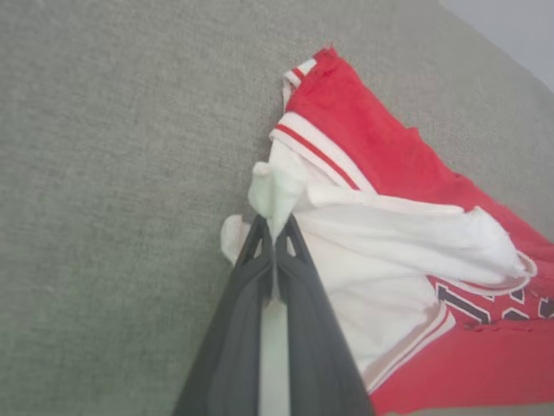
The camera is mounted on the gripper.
Find the distance between the spot at (515, 300) and the camera. Answer in a sentence. It's roughly 8.9 inches from the lens.
Find the distance between the spot at (442, 28) and the camera. Answer in a sentence. It's roughly 11.4 inches from the lens.
Find the distance between the spot at (508, 248) and the camera. Answer in a sentence. It's roughly 7.7 inches from the lens.
Find the distance between the spot at (64, 226) and the camera. Answer in a sentence. It's roughly 4.8 inches from the lens.
Find the distance between the spot at (230, 36) and the camera. Answer in a sentence. It's roughly 7.0 inches from the lens.
Find the distance between the spot at (523, 96) and the camera. Answer in a sentence. It's roughly 12.7 inches from the lens.
Looking at this photo, what's the depth of the spot at (543, 300)? Tell me briefly. Approximately 9.5 inches.
Tell me how far it is between the spot at (543, 300) and the spot at (515, 300). Answer in a sentence. I get 1.7 inches.
